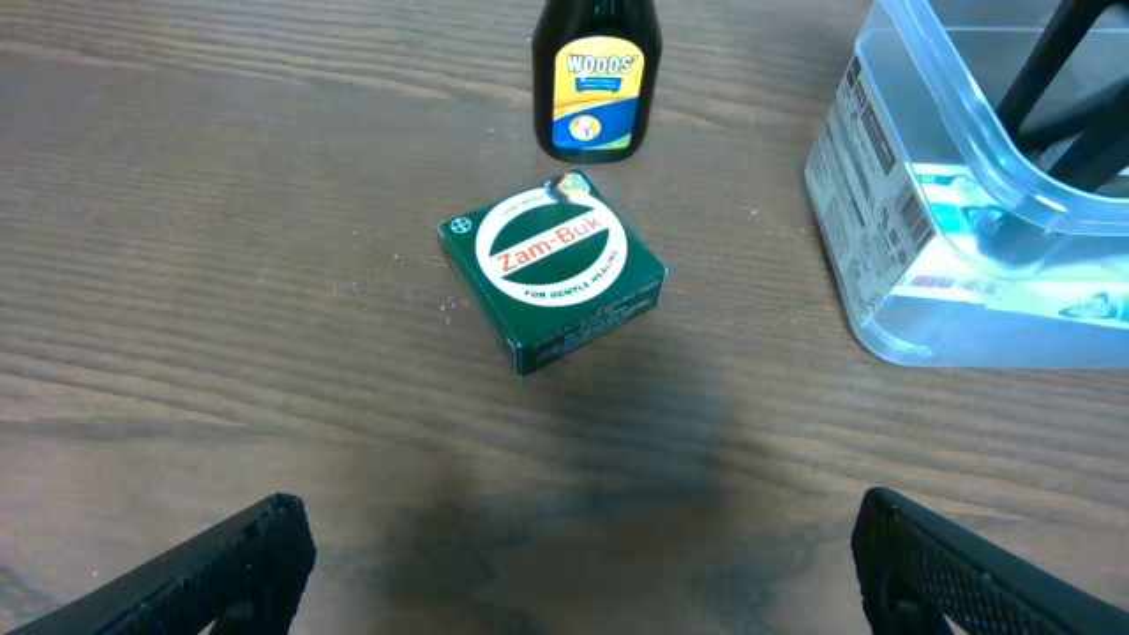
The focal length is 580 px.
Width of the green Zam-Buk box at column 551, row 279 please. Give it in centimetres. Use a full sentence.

The green Zam-Buk box at column 551, row 279 has a width of 6.3 cm.

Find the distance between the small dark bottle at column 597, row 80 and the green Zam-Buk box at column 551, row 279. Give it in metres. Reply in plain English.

Straight-line distance, the small dark bottle at column 597, row 80 to the green Zam-Buk box at column 551, row 279: 0.089 m.

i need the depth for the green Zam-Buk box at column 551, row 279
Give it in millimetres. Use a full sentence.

Measured from the camera, the green Zam-Buk box at column 551, row 279 is 207 mm away.

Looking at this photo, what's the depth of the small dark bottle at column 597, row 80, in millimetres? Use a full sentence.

The distance between the lens and the small dark bottle at column 597, row 80 is 234 mm.

